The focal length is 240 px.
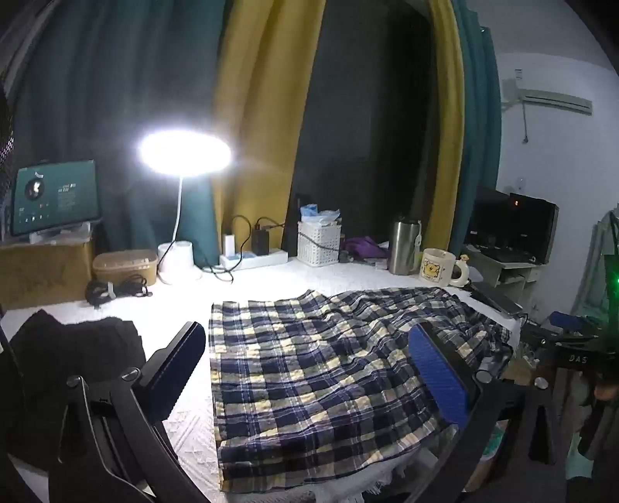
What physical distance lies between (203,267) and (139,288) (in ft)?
0.68

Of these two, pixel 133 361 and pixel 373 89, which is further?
pixel 373 89

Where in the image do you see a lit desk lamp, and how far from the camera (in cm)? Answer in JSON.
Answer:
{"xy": [181, 155], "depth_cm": 39.5}

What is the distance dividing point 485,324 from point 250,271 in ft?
1.82

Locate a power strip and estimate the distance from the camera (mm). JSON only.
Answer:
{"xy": [251, 259], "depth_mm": 618}

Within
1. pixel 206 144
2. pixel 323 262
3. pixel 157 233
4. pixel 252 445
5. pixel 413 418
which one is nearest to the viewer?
pixel 252 445

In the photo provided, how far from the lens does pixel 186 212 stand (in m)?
0.49

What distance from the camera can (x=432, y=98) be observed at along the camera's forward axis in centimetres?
77.1

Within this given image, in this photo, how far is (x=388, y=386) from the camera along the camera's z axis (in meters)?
0.23

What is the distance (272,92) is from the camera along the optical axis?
0.50 meters

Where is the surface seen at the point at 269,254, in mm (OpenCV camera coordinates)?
(-108, -3, 670)

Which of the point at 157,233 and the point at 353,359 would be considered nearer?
the point at 353,359

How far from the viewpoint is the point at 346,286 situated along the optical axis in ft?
1.81

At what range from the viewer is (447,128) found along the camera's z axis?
2.449 ft

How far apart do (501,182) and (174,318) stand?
2195 mm

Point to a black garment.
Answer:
(73, 348)

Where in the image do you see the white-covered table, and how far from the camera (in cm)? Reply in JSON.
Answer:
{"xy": [251, 279], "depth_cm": 55.6}

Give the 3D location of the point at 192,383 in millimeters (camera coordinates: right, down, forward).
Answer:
(-140, 156, 231)

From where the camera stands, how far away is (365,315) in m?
0.41

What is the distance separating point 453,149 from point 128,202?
110.4cm

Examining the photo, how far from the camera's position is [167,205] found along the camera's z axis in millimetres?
480

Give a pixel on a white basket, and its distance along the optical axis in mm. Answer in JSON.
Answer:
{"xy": [319, 244], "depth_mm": 645}
